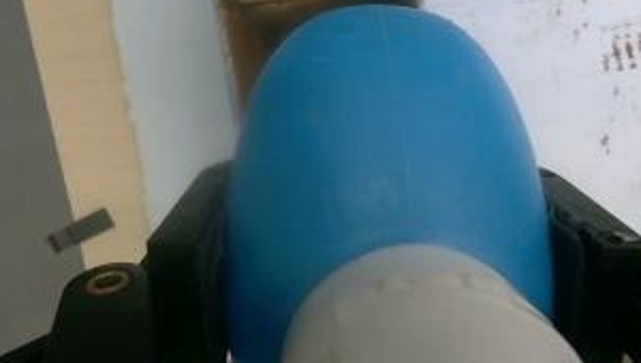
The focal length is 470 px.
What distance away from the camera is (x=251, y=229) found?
0.080m

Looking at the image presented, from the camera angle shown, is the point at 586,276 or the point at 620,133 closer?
the point at 586,276

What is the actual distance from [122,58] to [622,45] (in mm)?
441

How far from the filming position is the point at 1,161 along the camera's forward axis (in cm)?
113.7

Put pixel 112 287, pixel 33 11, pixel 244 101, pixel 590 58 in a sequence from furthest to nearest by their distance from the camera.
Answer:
1. pixel 33 11
2. pixel 590 58
3. pixel 244 101
4. pixel 112 287

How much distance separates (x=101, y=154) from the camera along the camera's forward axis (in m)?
0.443

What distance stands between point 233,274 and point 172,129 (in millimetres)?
368

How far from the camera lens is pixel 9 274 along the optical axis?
1.195 m

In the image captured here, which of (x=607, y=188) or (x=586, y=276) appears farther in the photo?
(x=607, y=188)

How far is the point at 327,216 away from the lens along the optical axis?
0.240 ft

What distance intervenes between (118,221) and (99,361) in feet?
1.429

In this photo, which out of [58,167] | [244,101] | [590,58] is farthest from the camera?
[58,167]

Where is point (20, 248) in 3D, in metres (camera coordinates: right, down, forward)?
(-0.752, 0.167, 1.179)

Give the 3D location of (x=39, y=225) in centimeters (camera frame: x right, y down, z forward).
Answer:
(-69.6, 10.7, 116.2)

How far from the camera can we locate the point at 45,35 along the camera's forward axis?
1.388 feet

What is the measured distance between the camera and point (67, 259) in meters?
1.176

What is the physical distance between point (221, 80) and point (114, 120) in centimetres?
11.1

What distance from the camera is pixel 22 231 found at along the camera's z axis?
116.9cm

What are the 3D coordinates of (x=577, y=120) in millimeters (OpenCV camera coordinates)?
(228, -54, 403)

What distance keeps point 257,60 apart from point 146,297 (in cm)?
24.6

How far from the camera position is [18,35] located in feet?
3.544

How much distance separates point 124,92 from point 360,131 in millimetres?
403

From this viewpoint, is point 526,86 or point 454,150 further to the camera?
point 526,86
